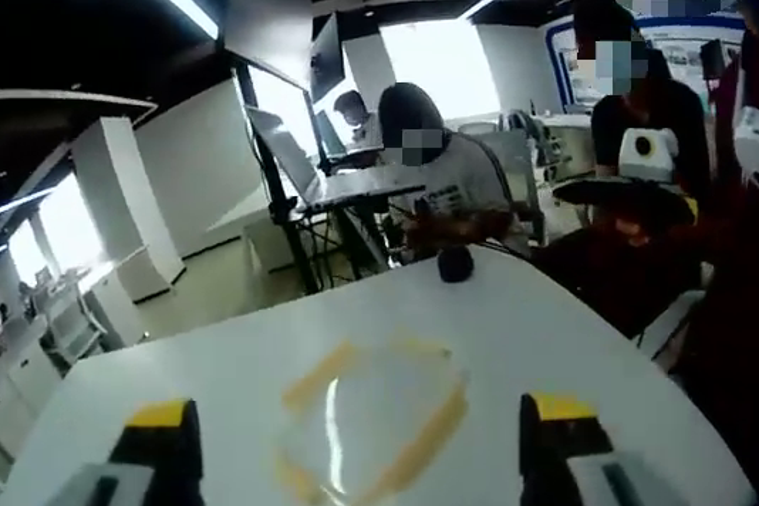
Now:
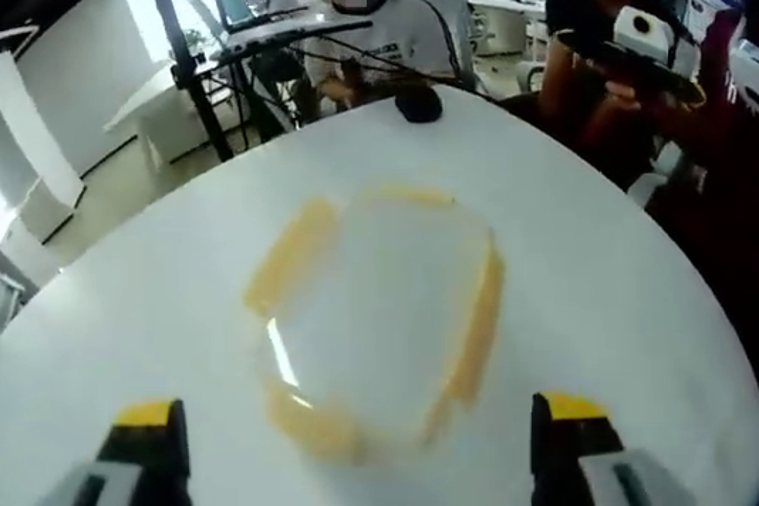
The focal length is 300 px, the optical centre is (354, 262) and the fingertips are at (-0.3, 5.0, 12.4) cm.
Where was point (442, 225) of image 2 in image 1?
[430, 373]
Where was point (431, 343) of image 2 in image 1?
[387, 449]
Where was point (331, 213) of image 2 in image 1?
[355, 355]
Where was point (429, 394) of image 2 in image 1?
[370, 481]
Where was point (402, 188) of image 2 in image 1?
[414, 342]
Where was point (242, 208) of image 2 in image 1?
[299, 340]
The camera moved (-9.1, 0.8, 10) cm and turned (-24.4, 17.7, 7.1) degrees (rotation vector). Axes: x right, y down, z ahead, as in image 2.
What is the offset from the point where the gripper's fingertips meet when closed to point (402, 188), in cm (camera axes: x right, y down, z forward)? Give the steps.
In image 1: (414, 342)
Lens distortion: small
Corrected for the turn = (414, 342) rotated by (24.4, -17.7, -7.1) degrees = (320, 209)
Disparity in x = 320 - 402 = -82 px
Pixels from centre = 320 - 354 = -34 px
Depth = (focal length * move right - pixels from centre * move ahead) / disparity = (300 * (-9.1) - (-34) * 10) / (-82) = (-2730 - (-340)) / (-82) = -2390 / (-82) = 29.1 cm
Right of the camera: about 4.9 cm
Down from the camera: about -7.5 cm
Offset = (right, down, depth) - fingertips = (4.9, -7.5, 29.1) - (-0.3, 5.0, 12.4) = (5.2, -12.5, 16.7) cm
Between the fingers? no
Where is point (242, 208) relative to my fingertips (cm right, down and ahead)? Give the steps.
In image 1: (299, 340)
Lens distortion: too large to triangulate
Estimated depth: about 32.0 cm
Right of the camera: about -12.7 cm
Down from the camera: about -6.2 cm
Offset = (right, down, depth) - fingertips = (-12.7, -6.2, 32.0) - (-0.3, 5.0, 12.4) = (-12.4, -11.2, 19.6) cm
Between the fingers? no
